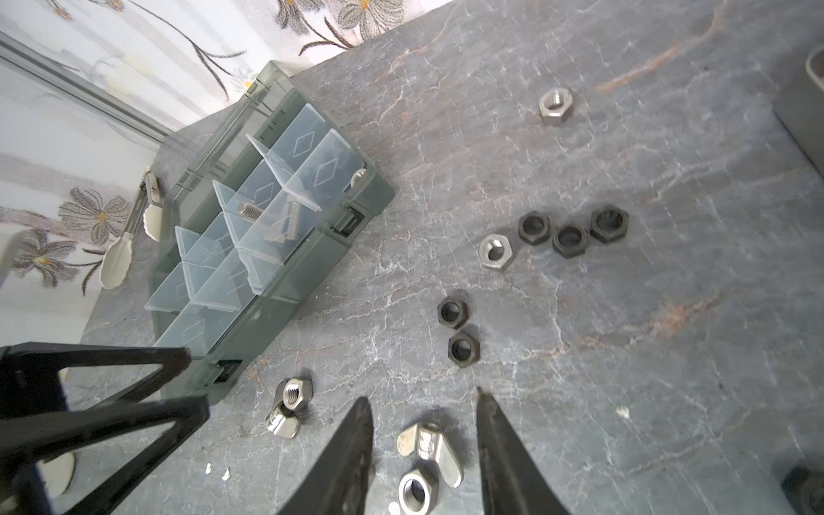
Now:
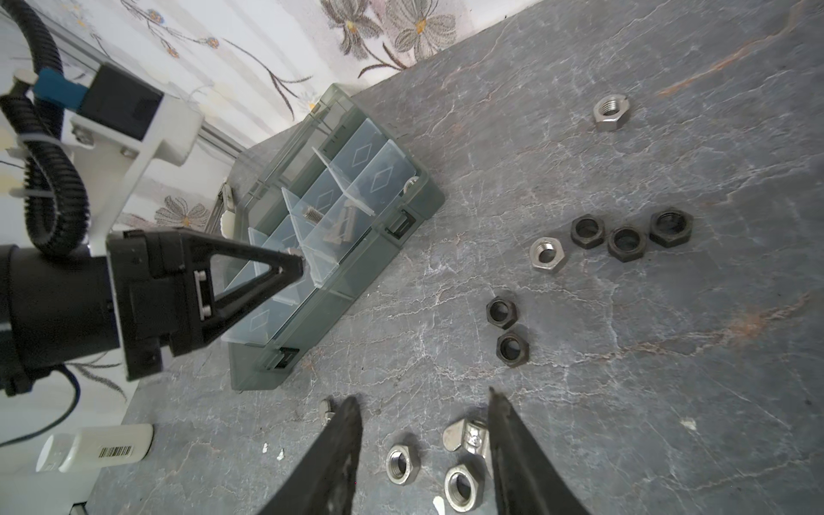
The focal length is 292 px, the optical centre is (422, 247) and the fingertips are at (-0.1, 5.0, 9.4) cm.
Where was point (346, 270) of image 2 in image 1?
[289, 273]
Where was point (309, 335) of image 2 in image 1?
[252, 344]
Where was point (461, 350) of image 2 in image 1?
[413, 352]
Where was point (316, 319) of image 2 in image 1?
[258, 327]
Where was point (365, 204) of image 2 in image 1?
[308, 199]
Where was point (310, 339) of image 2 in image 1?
[253, 348]
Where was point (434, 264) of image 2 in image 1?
[385, 263]
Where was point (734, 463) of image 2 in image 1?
[661, 446]
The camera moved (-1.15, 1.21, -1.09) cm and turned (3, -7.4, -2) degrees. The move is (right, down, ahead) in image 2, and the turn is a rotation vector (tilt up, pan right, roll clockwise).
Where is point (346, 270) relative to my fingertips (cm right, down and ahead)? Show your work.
Same point in image 1: (289, 273)
Lens distortion: small
Without the rotation = (289, 273) rotated by (-3, 7.4, 2) degrees = (331, 283)
Parallax in x = 331 - 346 = -15 px
Pixels from centre = 331 - 422 = -91 px
Depth = (focal length × move right - pixels from centre × move ahead) / parallax = (292 × (-1.15) - (-91) × (-1.09)) / (-15) = (-335.8 - 99.19) / (-15) = -434.99 / (-15) = 29.0 cm
Right of the camera = (x - centre x) × depth / focal length = (346 - 422) × 29.0 / 292 = -7.5 cm
Down from the camera = (y - centre y) × depth / focal length = (270 - 247) × 29.0 / 292 = 2.3 cm
From the fingertips = (right, down, depth) - fingertips = (-7.5, 2.3, 29.0) - (-0.1, 5.0, 9.4) = (-7.4, -2.7, 19.6) cm
Between the fingers? no
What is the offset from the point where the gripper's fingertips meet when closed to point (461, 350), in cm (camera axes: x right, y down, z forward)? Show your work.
Same point in image 1: (413, 352)
Lens distortion: small
Without the rotation = (413, 352) rotated by (-3, 7.4, 2) degrees = (447, 370)
Parallax in y = 370 - 350 = 20 px
Pixels from centre = 370 - 247 = 123 px
Depth = (focal length × move down - pixels from centre × move ahead) / parallax = (292 × 1.21 - 123 × (-1.09)) / 20 = (353.32 - (-134.07)) / 20 = 487.39 / 20 = 24.4 cm
Right of the camera ≈ 3.2 cm
Down from the camera ≈ 8.1 cm
From the fingertips = (right, down, depth) - fingertips = (3.2, 8.1, 24.4) - (-0.1, 5.0, 9.4) = (3.3, 3.1, 15.0) cm
Between the fingers? no
